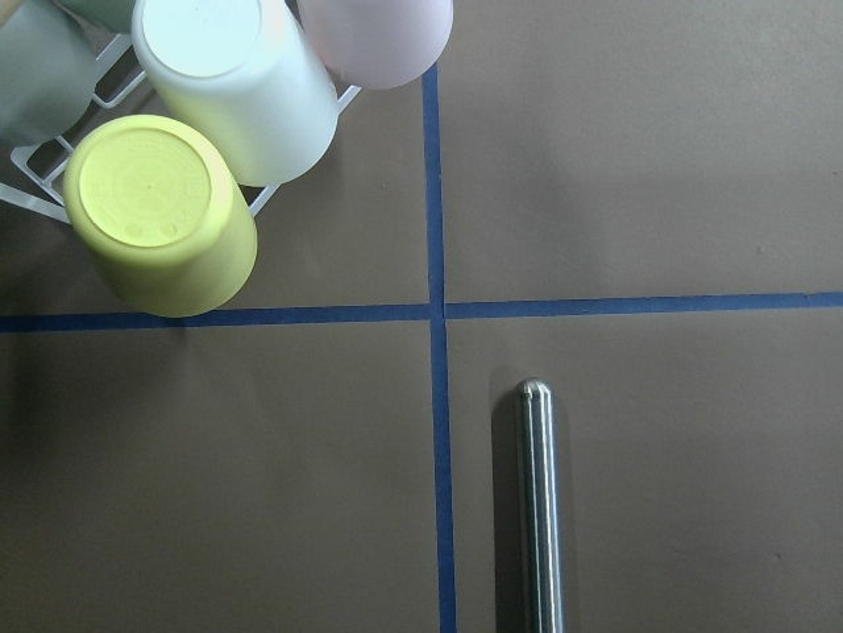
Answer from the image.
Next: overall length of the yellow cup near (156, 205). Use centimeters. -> 9.1 cm
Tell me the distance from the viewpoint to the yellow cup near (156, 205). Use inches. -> 8.6 in
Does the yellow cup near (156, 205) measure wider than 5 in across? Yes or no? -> no
